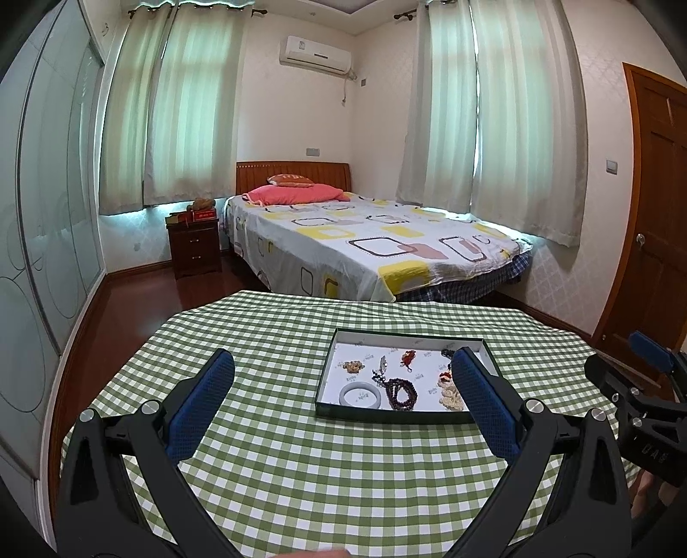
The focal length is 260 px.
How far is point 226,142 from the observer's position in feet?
6.512

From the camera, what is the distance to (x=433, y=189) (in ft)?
6.530

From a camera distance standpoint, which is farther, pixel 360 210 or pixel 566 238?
pixel 360 210

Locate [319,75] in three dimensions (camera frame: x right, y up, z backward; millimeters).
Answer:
(-278, 2244, -2313)

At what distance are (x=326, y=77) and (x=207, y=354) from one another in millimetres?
3067

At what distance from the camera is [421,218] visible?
5.723 feet

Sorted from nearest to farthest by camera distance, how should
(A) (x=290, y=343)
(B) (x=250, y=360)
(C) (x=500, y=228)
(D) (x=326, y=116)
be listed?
(B) (x=250, y=360) → (A) (x=290, y=343) → (C) (x=500, y=228) → (D) (x=326, y=116)

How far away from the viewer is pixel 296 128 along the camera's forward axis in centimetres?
246.3

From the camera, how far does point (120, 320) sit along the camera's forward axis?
1268 millimetres

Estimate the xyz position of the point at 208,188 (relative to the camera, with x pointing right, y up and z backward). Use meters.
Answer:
(-1.224, 0.797, -2.074)

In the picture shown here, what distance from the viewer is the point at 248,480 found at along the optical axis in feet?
0.811

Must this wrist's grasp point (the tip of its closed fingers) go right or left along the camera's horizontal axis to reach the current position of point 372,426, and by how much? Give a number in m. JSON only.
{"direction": "right", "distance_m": 0.043}

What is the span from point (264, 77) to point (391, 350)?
9.076 feet

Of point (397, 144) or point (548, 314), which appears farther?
point (397, 144)

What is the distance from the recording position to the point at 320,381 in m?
0.397

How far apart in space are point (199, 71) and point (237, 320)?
2416 mm

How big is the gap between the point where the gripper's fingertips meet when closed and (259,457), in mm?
283

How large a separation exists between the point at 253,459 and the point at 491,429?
13.10 inches

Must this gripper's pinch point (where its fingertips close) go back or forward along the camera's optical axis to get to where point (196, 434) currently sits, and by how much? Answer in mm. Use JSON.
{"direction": "back", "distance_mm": 60}

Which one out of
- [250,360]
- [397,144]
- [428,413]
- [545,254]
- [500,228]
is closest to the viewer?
[428,413]

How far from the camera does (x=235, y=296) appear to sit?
75.2cm

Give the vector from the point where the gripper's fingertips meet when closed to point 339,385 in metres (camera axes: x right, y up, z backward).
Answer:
(-0.007, -0.151, -0.298)

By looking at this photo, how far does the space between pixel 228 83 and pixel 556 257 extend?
2.978 meters

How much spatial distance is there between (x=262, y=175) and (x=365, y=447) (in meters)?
2.537

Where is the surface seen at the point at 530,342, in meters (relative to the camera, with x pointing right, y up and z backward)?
(0.475, -0.168, -0.541)

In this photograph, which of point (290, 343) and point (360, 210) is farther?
point (360, 210)

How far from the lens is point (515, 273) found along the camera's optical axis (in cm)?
139.1
